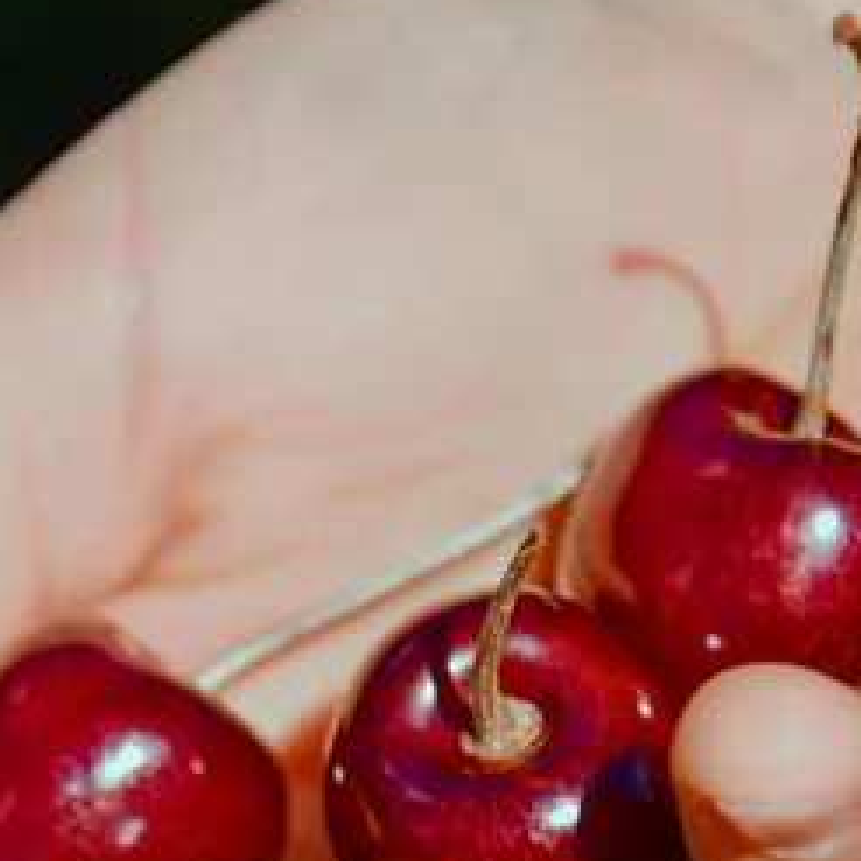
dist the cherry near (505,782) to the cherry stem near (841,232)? 0.049 m
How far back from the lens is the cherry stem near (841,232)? 0.248 m
